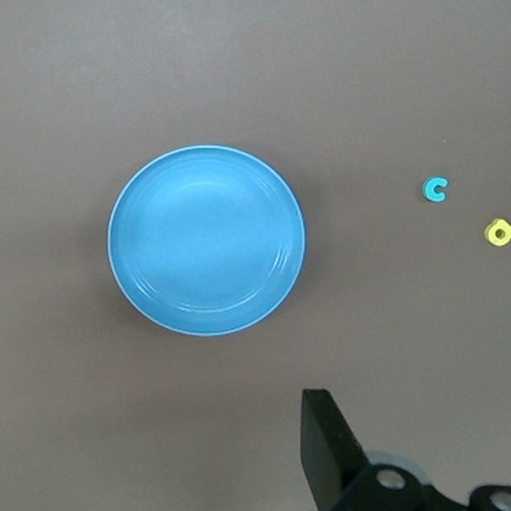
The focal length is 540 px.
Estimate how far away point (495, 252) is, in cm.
55.9
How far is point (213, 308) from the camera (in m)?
0.561
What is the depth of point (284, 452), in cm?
60.1
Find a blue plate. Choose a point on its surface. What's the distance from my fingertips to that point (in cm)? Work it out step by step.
Where the fingertips would meet: at (145, 401), depth: about 16.4 cm
Blue plate: at (207, 223), depth: about 55.2 cm
Ahead = object depth - fingertip depth = 55.2 - 16.4 = 38.8 cm
Right of the fingertips: about 3.9 cm
Down from the fingertips: about -3.7 cm
Distance = sqrt(ahead^2 + right^2 + down^2) = sqrt(38.8^2 + 3.9^2 + (-3.7)^2) = 39.2 cm
